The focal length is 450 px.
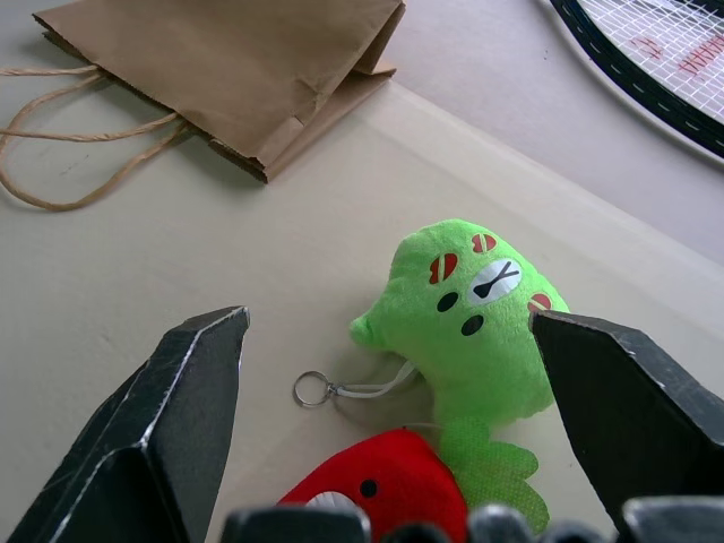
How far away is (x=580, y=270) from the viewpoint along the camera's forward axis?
0.25 meters

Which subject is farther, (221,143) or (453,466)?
(221,143)

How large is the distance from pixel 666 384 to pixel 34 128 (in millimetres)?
305

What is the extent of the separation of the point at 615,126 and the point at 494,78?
97 mm

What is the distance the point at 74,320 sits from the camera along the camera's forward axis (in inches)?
7.63

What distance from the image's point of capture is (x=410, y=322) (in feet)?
0.57

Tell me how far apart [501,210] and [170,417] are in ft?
0.79

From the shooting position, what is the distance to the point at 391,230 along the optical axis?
0.24m

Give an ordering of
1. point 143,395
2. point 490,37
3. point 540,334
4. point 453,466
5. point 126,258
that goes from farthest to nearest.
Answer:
point 490,37 → point 126,258 → point 453,466 → point 540,334 → point 143,395

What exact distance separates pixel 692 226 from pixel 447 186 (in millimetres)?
166

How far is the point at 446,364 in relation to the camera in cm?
16.8

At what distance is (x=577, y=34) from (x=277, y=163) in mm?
288

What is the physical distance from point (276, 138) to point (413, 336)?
14.3 centimetres

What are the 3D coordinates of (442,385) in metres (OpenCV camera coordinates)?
(0.033, 0.044, 0.171)

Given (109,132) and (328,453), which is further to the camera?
(109,132)

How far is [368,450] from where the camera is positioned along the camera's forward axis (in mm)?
155

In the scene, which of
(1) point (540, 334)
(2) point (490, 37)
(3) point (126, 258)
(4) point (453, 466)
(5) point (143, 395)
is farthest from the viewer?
(2) point (490, 37)

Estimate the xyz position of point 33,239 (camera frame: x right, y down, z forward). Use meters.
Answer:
(-0.155, -0.015, 0.211)

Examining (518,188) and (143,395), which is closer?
(143,395)

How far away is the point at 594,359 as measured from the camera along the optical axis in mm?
79

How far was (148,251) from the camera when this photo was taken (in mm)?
216

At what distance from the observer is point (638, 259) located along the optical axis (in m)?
0.26

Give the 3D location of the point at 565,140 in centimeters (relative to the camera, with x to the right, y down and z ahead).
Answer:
(14.8, -9.2, 31.3)
